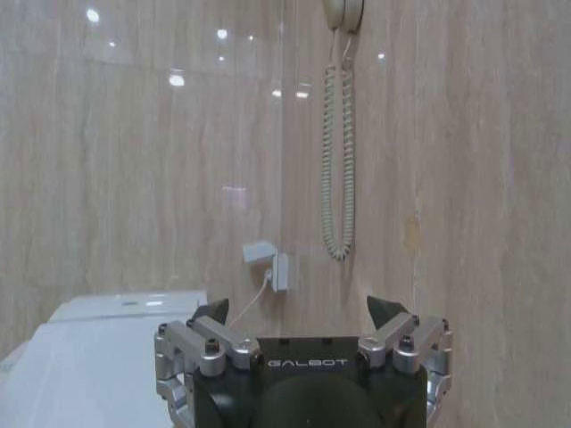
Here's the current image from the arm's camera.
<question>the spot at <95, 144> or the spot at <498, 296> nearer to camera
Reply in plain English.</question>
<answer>That's the spot at <498, 296>.</answer>
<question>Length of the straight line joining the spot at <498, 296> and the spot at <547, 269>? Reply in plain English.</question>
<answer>Estimated: 3.6 centimeters.</answer>
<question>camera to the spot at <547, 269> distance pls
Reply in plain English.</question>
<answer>Somewhere near 16.5 centimeters.</answer>
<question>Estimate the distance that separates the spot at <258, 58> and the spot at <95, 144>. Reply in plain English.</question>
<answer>That's roughly 56.3 centimeters.</answer>
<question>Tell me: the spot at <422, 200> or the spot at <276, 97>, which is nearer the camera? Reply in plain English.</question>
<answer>Should be the spot at <422, 200>.</answer>
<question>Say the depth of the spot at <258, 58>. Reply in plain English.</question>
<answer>Looks like 101.1 centimeters.</answer>
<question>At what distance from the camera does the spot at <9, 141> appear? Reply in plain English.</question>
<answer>83.0 centimeters or so.</answer>
